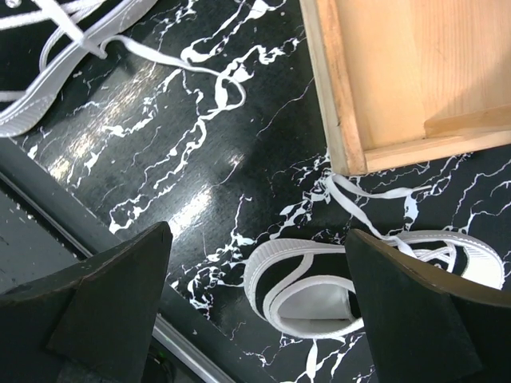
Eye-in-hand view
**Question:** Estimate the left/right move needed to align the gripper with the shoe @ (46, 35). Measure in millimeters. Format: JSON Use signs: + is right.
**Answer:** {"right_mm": -180}

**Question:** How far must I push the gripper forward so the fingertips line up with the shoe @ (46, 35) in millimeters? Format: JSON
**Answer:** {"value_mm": 195}

